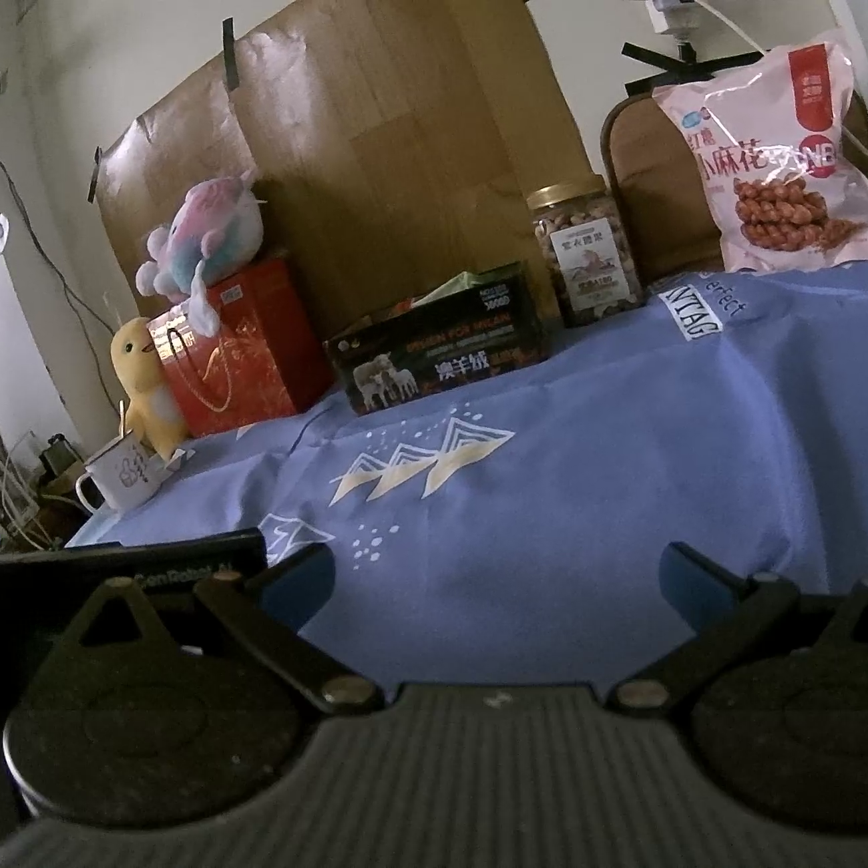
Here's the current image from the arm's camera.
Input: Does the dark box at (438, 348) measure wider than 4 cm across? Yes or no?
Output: yes
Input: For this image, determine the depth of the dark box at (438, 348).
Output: 43.6 cm
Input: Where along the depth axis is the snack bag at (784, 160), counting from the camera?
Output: 35.0 cm
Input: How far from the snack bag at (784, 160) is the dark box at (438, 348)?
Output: 36.9 cm
